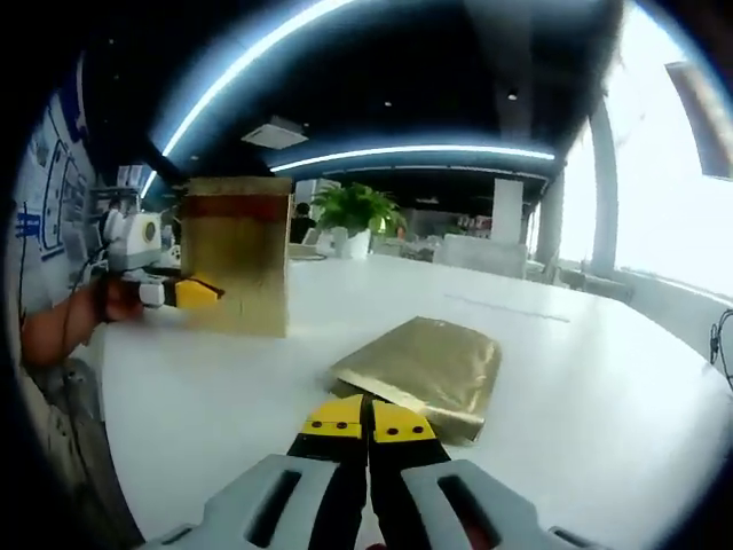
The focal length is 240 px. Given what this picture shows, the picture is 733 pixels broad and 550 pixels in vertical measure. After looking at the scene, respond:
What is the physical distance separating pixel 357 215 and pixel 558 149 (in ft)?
13.136

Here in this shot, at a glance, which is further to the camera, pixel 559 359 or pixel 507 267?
pixel 507 267

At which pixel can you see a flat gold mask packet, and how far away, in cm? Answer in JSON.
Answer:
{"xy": [422, 369], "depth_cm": 18.1}

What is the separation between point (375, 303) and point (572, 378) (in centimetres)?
32.3

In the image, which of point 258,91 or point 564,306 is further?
point 258,91

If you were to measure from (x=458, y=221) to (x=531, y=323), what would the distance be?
19.098 feet

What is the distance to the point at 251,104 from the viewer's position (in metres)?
2.506

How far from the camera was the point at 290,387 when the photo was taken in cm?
16.7

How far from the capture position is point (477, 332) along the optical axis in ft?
0.848

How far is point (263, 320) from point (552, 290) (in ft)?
2.986

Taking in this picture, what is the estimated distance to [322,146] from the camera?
13.226 ft

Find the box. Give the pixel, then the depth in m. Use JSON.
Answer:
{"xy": [237, 254], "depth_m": 0.215}

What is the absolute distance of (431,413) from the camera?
137mm

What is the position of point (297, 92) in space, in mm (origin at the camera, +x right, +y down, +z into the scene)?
(-1058, -2517, 2375)

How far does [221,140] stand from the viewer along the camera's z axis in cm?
336.3

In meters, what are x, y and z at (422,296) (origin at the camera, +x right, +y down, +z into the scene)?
(0.093, 0.029, 0.498)

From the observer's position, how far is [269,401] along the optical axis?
0.146 m

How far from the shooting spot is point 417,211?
19.558 ft

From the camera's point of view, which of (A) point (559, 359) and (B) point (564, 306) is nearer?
(A) point (559, 359)
